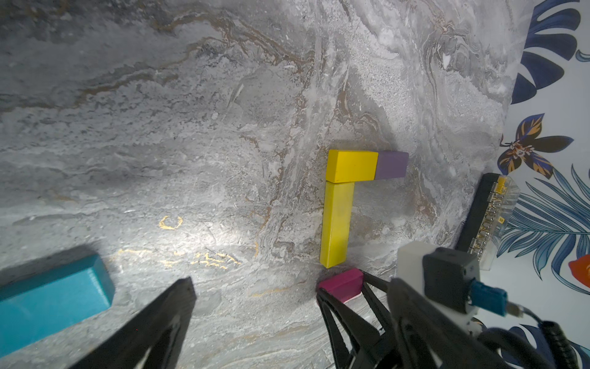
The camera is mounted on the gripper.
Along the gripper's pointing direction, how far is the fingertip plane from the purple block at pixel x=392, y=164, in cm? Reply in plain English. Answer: In the gripper's forward direction, the gap from the tips to the purple block at pixel x=392, y=164 measures 16.0cm.
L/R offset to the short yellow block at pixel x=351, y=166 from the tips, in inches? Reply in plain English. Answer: In the left-right direction, the short yellow block at pixel x=351, y=166 is displaced from the claw by 2.4in to the right.
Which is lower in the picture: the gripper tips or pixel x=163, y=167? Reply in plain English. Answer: In the picture, the gripper tips appear lower than pixel x=163, y=167.
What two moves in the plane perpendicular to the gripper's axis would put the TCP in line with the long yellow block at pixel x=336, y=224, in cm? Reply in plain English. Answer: The sideways and vertical offset from the gripper's axis to the long yellow block at pixel x=336, y=224 is 4.8cm to the right and 5.2cm down.
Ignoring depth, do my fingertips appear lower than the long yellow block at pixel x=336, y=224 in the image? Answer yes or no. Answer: Yes.
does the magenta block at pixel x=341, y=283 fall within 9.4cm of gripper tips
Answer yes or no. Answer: no
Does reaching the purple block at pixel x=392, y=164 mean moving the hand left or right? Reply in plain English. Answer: To center on the purple block at pixel x=392, y=164, the arm must translate right.
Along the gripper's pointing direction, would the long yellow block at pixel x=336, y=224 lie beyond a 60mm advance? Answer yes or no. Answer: yes
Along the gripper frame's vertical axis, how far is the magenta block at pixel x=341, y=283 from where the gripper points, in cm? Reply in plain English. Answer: The TCP, moving up or down in the tool frame to center on the magenta block at pixel x=341, y=283, needs to go 12.6cm down.
